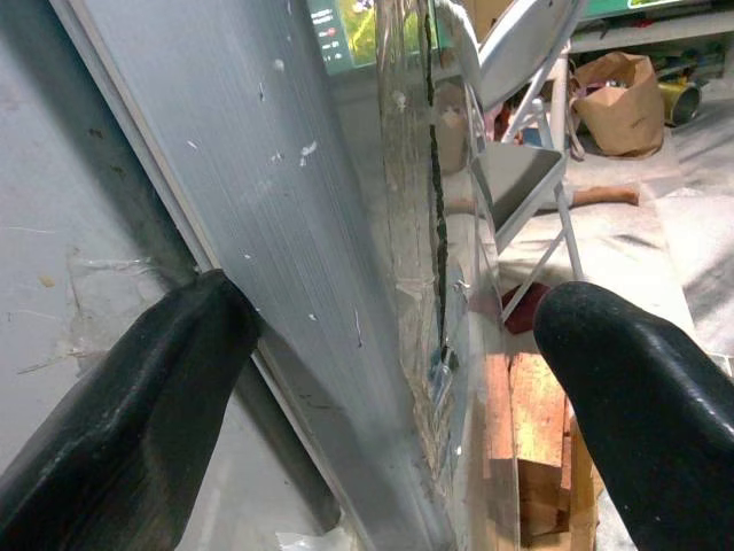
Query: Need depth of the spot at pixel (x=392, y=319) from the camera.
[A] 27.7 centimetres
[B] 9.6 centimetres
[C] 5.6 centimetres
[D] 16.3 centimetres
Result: [B] 9.6 centimetres
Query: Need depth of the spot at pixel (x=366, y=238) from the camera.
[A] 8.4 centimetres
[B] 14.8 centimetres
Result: [A] 8.4 centimetres
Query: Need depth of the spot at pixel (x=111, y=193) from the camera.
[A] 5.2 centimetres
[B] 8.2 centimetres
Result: [B] 8.2 centimetres
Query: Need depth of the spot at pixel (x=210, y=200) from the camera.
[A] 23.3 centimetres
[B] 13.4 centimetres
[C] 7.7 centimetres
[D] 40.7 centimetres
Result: [C] 7.7 centimetres
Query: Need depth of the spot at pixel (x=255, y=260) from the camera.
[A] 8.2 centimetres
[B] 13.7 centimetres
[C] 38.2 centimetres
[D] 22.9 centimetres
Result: [A] 8.2 centimetres
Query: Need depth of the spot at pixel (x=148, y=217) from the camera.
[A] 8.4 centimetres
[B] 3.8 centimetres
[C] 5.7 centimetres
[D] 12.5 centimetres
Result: [A] 8.4 centimetres
